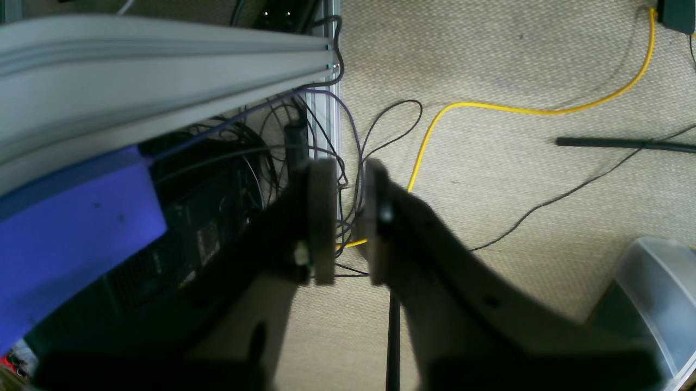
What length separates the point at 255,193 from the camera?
27.00 inches

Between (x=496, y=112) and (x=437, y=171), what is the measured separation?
0.160 metres

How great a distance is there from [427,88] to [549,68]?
0.704 feet

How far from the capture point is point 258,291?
0.221 ft

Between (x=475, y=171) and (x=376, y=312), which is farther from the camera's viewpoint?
(x=376, y=312)

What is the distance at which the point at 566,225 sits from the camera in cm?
65.4

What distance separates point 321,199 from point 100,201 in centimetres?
9.8

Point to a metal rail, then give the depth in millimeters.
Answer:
(136,54), 147 millimeters

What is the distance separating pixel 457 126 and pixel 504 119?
3.44 inches

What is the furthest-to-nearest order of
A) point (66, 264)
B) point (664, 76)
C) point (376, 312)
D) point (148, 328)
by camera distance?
point (376, 312) > point (664, 76) > point (66, 264) > point (148, 328)

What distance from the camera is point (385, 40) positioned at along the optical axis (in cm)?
55.2

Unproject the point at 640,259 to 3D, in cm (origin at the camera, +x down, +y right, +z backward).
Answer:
(13.3, 61.4, -61.7)

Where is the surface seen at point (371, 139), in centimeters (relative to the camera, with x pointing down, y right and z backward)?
(-12.1, 5.1, -64.1)

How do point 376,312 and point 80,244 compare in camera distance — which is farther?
point 376,312

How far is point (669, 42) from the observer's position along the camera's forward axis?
1.592 ft

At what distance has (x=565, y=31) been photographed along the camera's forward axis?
1.653ft

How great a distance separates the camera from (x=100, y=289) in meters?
0.358

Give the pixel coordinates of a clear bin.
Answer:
(652, 294)

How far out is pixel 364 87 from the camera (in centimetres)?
59.4

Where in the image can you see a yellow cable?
(489, 106)
